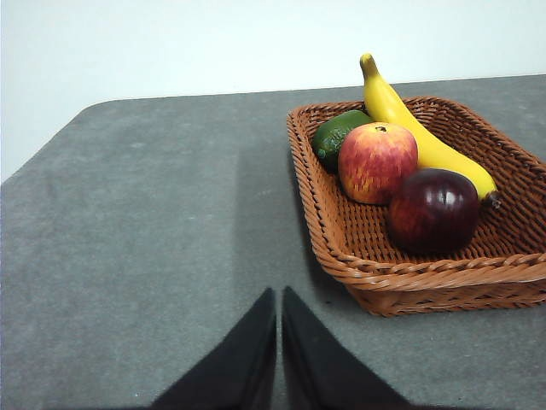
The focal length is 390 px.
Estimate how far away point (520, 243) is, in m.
0.297
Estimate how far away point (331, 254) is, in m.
0.230
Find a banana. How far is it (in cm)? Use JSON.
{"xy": [386, 107], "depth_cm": 40.0}
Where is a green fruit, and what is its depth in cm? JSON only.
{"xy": [330, 134], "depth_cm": 39.0}
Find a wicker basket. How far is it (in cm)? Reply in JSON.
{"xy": [499, 271], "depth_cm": 20.9}
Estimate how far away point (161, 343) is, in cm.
25.1
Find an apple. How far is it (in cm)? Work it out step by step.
Pixel: (378, 151)
Opposite edges: (374, 203), (380, 122)
Size in pixels = √((380 - 374)² + (203 - 122)²) = 81 px
True size ≈ 7.2 cm
Depth = focal length × true size / size in pixels = 390 × 7.2 / 81 = 34.7 cm
